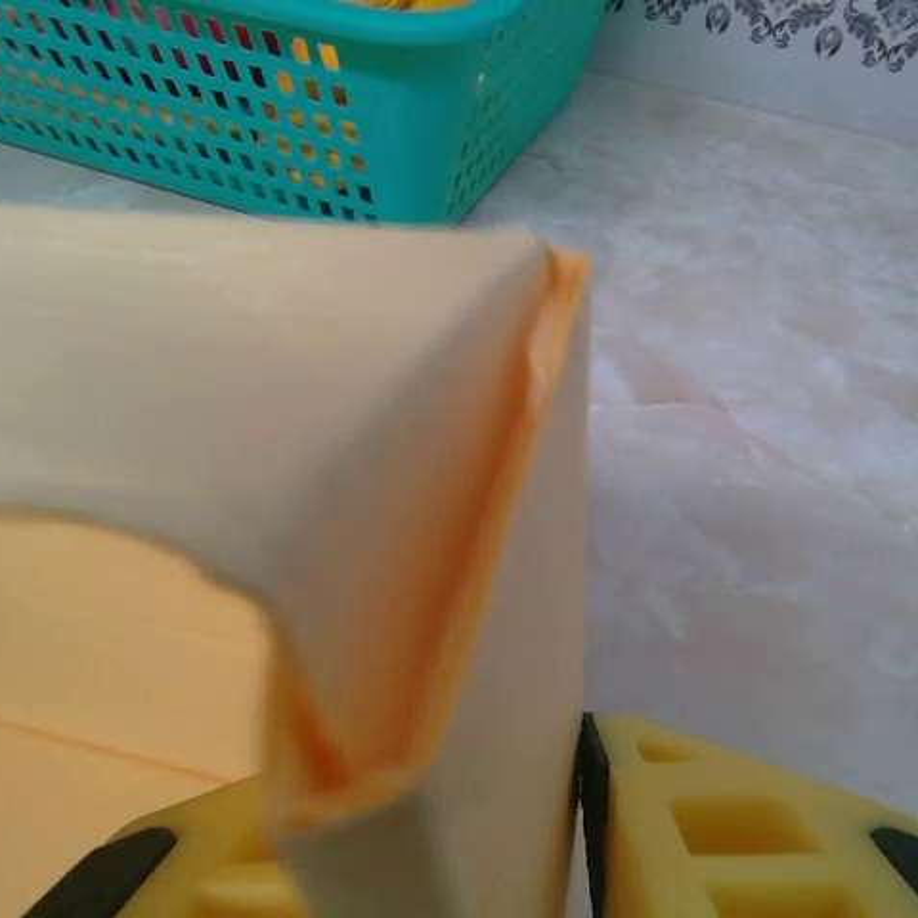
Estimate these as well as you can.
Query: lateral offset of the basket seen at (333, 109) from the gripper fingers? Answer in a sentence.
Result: Taken left-right from the claw, the basket is located 6.3 cm left.
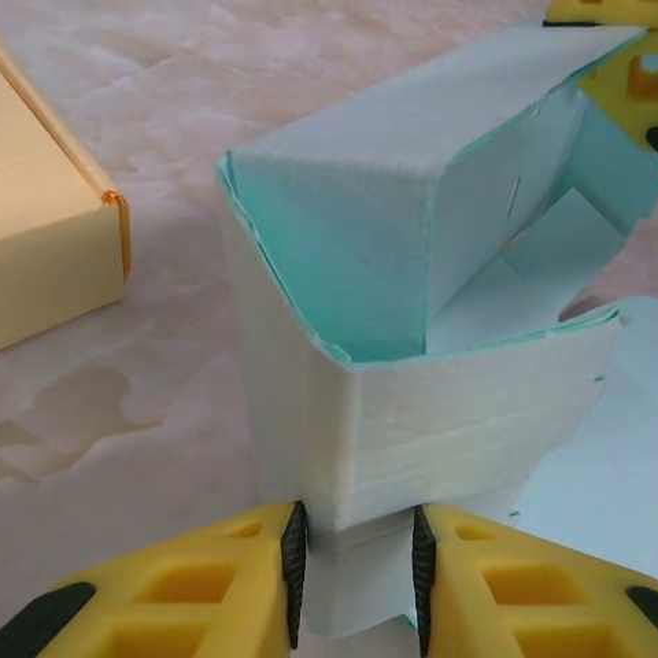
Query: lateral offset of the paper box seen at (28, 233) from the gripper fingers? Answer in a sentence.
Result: Taken left-right from the claw, the paper box seen at (28, 233) is located 8.3 cm left.
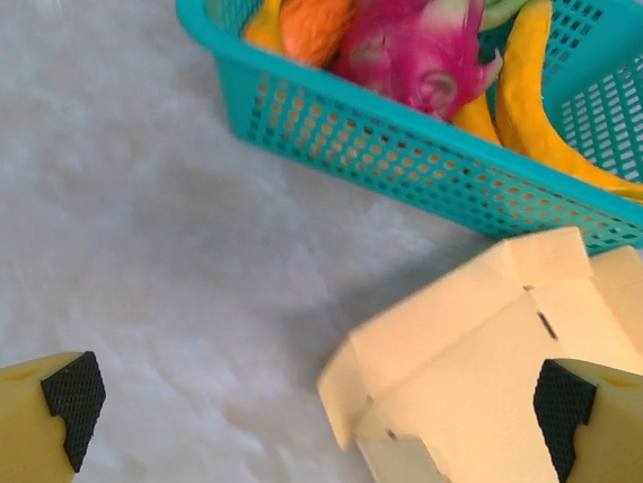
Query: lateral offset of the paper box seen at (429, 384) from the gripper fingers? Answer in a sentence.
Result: Taken left-right from the claw, the paper box is located 6.5 cm right.
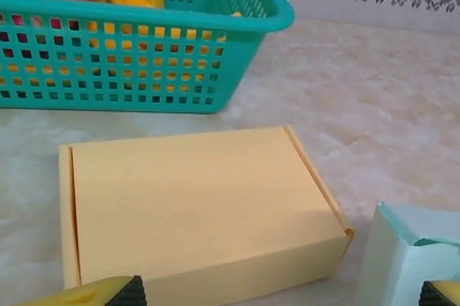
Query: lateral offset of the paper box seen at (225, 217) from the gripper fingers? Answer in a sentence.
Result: Taken left-right from the claw, the paper box seen at (225, 217) is located 3.1 cm left.
